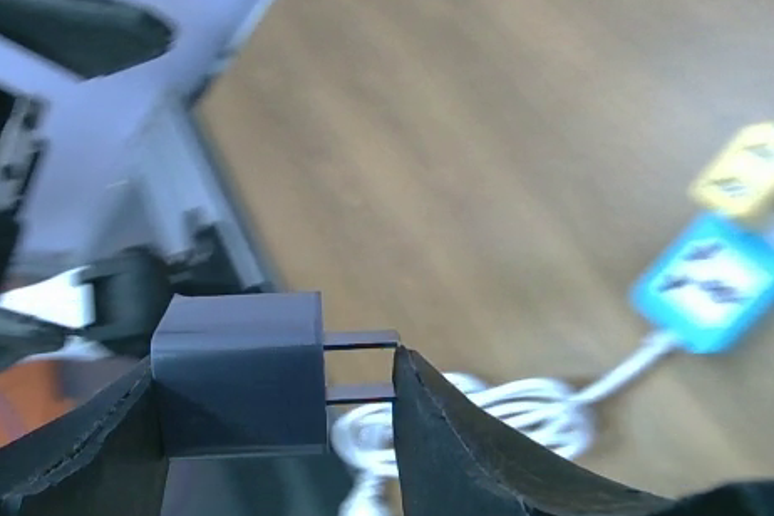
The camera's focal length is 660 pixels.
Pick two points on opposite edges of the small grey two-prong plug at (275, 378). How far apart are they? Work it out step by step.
True size ≈ 3.4 cm
Opposite edges: (273, 293), (277, 452)
Size in the image = √((277 − 273)² + (452 − 293)²) = 159 px
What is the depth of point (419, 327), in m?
0.476
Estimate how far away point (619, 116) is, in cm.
39.0
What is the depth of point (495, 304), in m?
0.436
